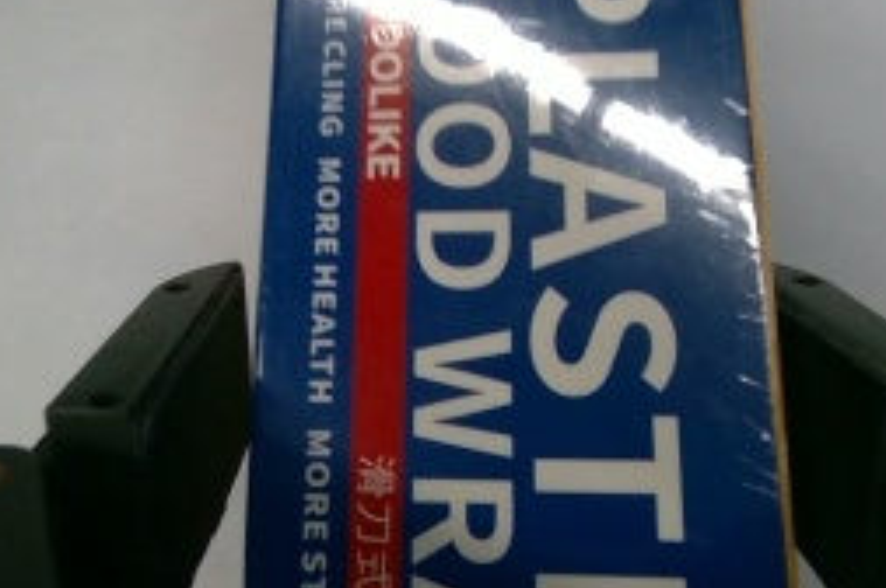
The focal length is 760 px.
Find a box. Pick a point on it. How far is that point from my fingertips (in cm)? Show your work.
Where the fingertips would meet: at (479, 303), depth ≈ 11.2 cm
Box: at (418, 530), depth ≈ 6.6 cm
Ahead = object depth − fingertip depth = 6.6 − 11.2 = -4.6 cm
Right of the fingertips ≈ -0.9 cm
Down from the fingertips ≈ 1.7 cm
Total distance = √(ahead² + right² + down²) = √((-4.6)² + (-0.9)² + 1.7²) = 5.0 cm
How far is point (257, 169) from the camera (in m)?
0.140
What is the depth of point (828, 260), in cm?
12.8
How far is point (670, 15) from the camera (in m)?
0.071
